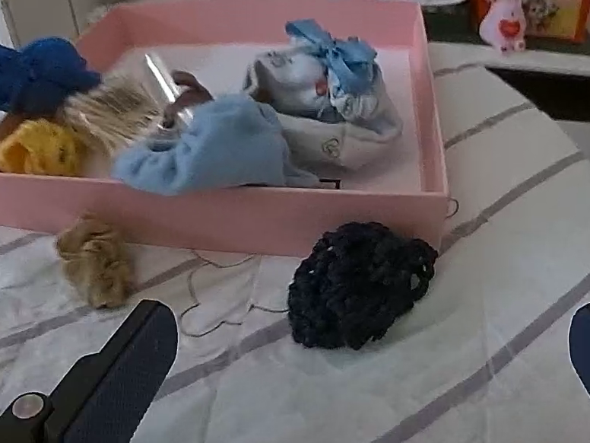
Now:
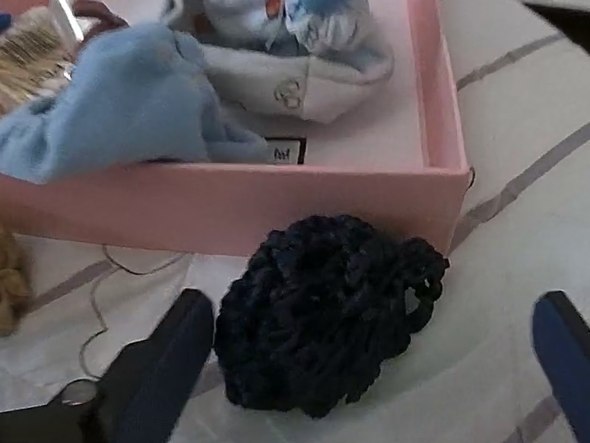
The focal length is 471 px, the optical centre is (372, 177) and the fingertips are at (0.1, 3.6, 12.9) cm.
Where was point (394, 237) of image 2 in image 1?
[403, 237]
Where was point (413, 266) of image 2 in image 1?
[415, 253]
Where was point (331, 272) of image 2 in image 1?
[365, 254]
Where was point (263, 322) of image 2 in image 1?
[323, 283]
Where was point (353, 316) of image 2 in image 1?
[378, 281]
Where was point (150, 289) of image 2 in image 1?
[233, 277]
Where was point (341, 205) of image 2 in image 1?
[369, 216]
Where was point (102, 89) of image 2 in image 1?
[220, 136]
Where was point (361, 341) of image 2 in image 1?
[382, 298]
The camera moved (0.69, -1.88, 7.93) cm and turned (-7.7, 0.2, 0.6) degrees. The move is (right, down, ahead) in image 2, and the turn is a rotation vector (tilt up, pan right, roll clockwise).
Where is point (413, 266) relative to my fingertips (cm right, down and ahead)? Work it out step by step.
Same point in image 1: (415, 253)
Lens distortion: small
With the camera's turn undone = (415, 253) rotated by (7.7, -0.2, -0.6) degrees = (413, 189)
Shift in y = 189 − 266 = -77 px
Pixels from centre = 189 − 177 = 12 px
Depth = (focal length × move down − pixels from centre × move ahead) / shift = (471 × (-1.88) − 12 × 7.93) / (-77) = (-885.48 − 95.16) / (-77) = -980.64 / (-77) = 12.7 cm
Right of the camera = (x − centre x) × depth / focal length = (413 − 372) × 12.7 / 471 = 1.1 cm
Down from the camera = (y − centre y) × depth / focal length = (266 − 177) × 12.7 / 471 = 2.4 cm
Offset = (right, down, depth) − fingertips = (1.1, 2.4, 12.7) − (0.1, 3.6, 12.9) = (1.0, -1.2, -0.2) cm
Between the fingers? maybe
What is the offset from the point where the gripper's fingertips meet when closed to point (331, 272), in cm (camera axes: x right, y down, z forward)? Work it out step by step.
Same point in image 1: (365, 254)
Lens distortion: small
With the camera's turn undone = (365, 254) rotated by (7.7, -0.2, -0.6) degrees = (364, 190)
Shift in y = 190 − 272 = -82 px
Pixels from centre = 190 − 177 = 13 px
Depth = (focal length × move down − pixels from centre × move ahead) / shift = (471 × (-1.88) − 13 × 7.93) / (-82) = (-885.48 − 103.09) / (-82) = -988.57 / (-82) = 12.1 cm
Right of the camera = (x − centre x) × depth / focal length = (331 − 372) × 12.1 / 471 = -1.1 cm
Down from the camera = (y − centre y) × depth / focal length = (272 − 177) × 12.1 / 471 = 2.4 cm
Offset = (right, down, depth) − fingertips = (-1.1, 2.4, 12.1) − (0.1, 3.6, 12.9) = (-1.2, -1.2, -0.8) cm
Between the fingers? maybe
